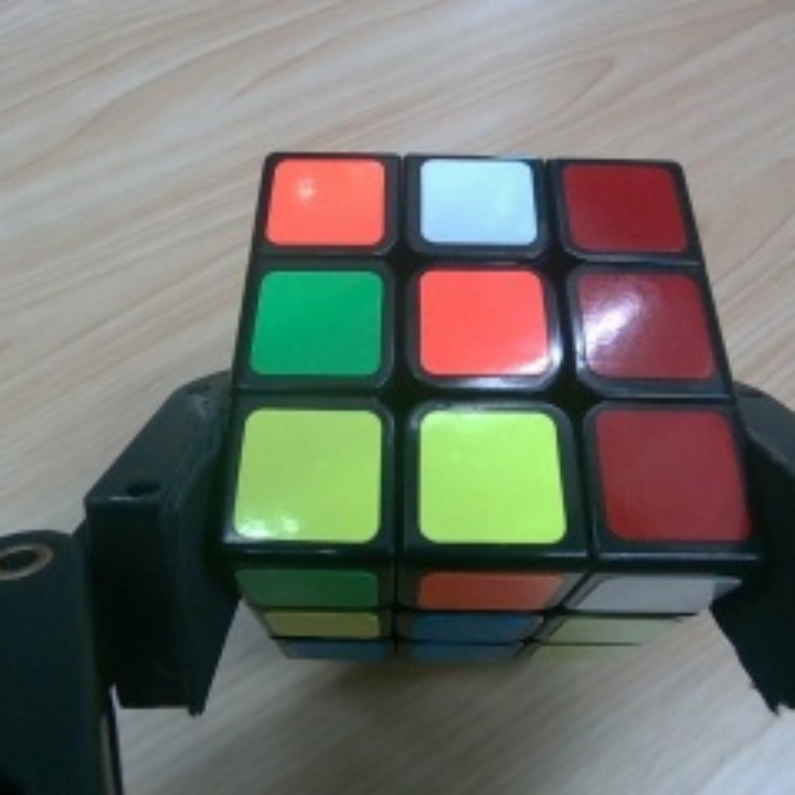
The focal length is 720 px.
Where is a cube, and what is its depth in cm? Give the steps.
Position in the image: (485, 372)
Edges: (233, 407), (733, 407)
Size in the image = 733 - 233 = 500 px
Real size ≈ 5.8 cm
Distance from the camera = focal length · real size / size in the image = 720 · 5.8 / 500 = 8.4 cm
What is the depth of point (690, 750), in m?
0.128
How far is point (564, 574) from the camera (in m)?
0.075
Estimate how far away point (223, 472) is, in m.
0.079
